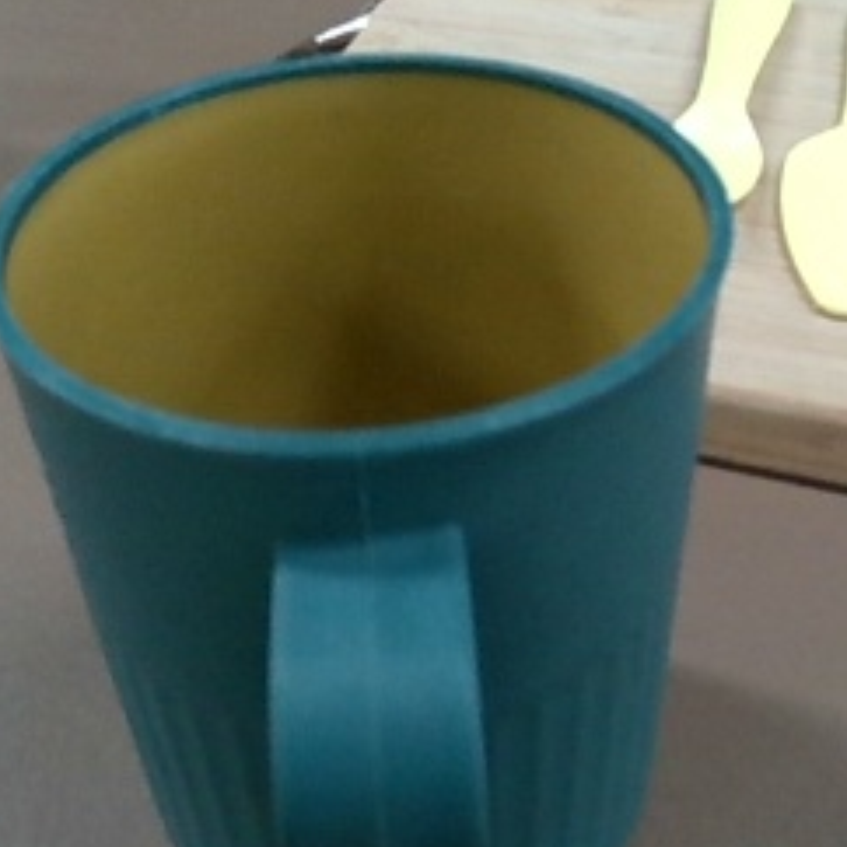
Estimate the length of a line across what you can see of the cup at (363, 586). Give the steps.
Real span ≈ 6.8 cm
Opposite edges: (113, 674), (692, 473)
Apparent span = sqrt((692 - 113)^2 + (674 - 473)^2) = 613 px
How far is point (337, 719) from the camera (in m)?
0.113
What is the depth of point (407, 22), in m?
0.403
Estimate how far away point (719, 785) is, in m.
0.207
